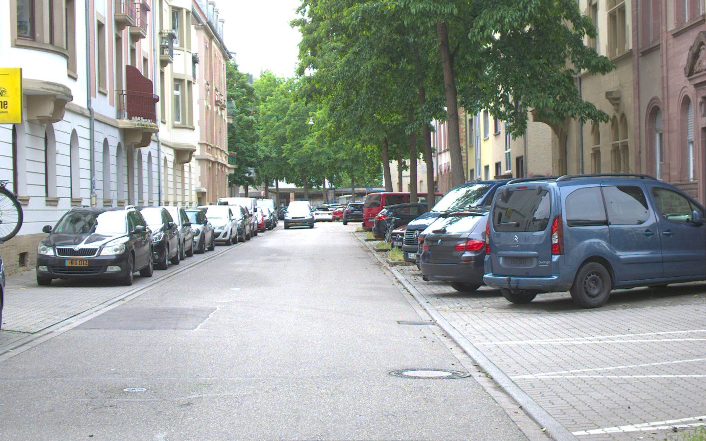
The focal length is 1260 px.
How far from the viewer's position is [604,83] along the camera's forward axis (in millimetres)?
37908

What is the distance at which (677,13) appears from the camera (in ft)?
95.7

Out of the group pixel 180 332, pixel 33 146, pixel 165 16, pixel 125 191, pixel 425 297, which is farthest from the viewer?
pixel 165 16

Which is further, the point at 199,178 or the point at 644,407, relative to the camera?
the point at 199,178

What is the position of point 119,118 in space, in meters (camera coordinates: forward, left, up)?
(40.42, 7.42, 3.10)

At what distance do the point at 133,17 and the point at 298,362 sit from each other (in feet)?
102

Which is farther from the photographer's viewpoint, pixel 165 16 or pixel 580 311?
pixel 165 16

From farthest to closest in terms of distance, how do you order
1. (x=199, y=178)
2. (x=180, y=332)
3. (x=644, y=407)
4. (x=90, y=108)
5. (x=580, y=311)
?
(x=199, y=178) → (x=90, y=108) → (x=580, y=311) → (x=180, y=332) → (x=644, y=407)

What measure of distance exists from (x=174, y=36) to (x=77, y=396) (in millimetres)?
46155

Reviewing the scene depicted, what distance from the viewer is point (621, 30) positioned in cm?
3579

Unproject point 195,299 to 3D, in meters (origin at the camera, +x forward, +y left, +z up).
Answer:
(21.28, 2.63, -1.40)

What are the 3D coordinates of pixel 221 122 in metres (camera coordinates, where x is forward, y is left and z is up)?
(76.79, 7.85, 5.67)

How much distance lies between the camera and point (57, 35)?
94.6 ft

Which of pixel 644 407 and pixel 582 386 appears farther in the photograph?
pixel 582 386

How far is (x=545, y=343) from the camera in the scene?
14.1 metres

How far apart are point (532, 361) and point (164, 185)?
127 ft

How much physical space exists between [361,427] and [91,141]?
2782cm

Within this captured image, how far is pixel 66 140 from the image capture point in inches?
1264

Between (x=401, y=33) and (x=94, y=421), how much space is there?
28793mm

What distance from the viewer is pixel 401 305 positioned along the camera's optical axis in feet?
65.2

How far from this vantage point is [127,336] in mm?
15236

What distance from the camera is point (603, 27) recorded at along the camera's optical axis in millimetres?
38355

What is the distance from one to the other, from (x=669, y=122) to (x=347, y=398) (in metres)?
23.0
